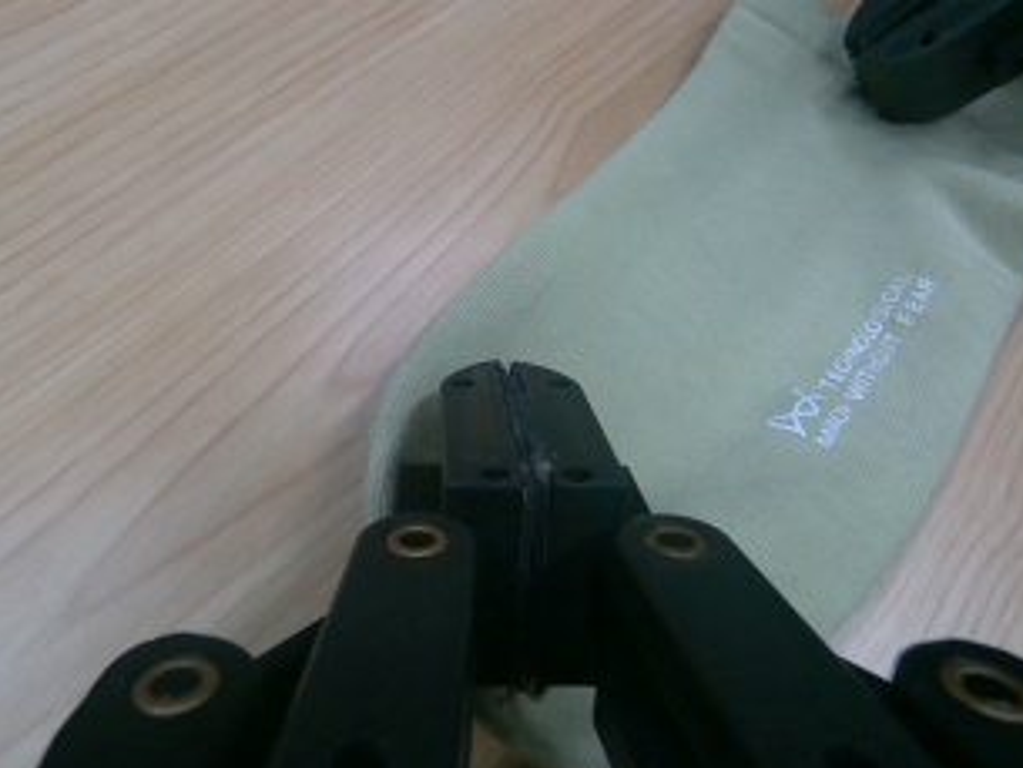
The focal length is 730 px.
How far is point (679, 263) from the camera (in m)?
0.123
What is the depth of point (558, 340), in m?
0.110
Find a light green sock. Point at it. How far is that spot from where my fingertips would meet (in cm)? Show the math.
Where the fingertips would meet: at (498, 451), depth ≈ 11.4 cm
Light green sock: at (769, 283), depth ≈ 12.2 cm
Ahead = object depth − fingertip depth = 12.2 − 11.4 = 0.8 cm
Right of the fingertips ≈ 4.6 cm
Down from the fingertips ≈ -2.8 cm
Total distance = √(ahead² + right² + down²) = √(0.8² + 4.6² + (-2.8)²) = 5.4 cm
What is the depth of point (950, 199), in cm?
14.4
